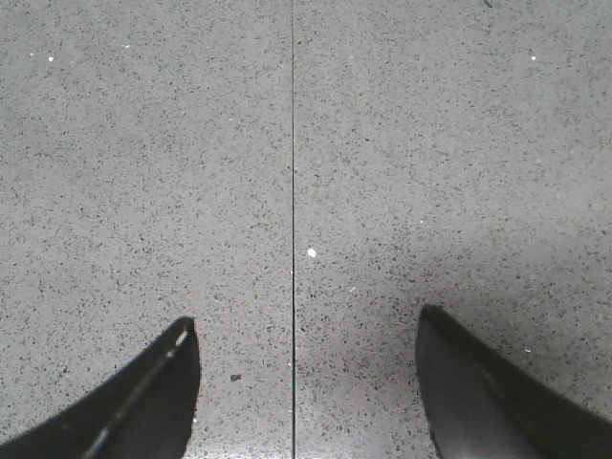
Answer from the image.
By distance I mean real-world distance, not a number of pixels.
For the log: distance between pixel x=230, y=154 and pixel x=335, y=415? Round it. Write numbers in words.
eight inches
Tell me the distance from the camera to pixel x=230, y=154. Round it. Write numbers in words.
fifteen inches
Determine whether pixel x=347, y=406 or pixel x=19, y=103 is closer to the camera.
pixel x=347, y=406
